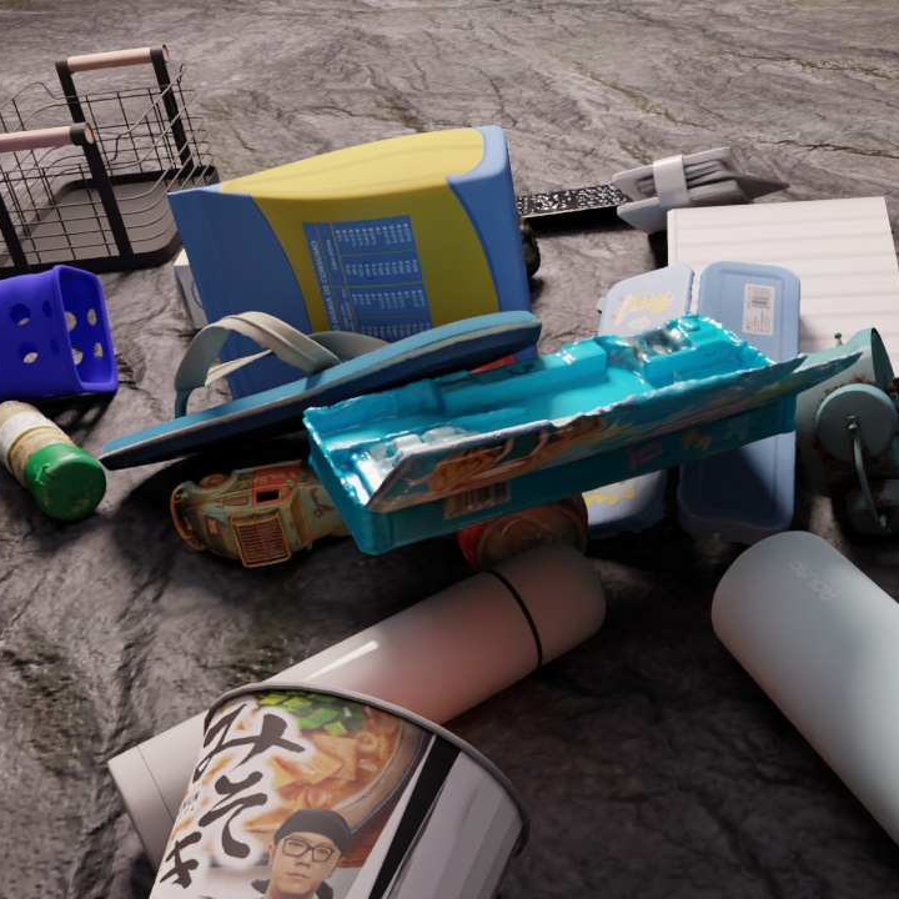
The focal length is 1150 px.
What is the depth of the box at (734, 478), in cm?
65.0
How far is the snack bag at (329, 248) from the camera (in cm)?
71.7
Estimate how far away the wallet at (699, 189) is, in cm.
84.4
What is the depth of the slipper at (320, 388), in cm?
63.3
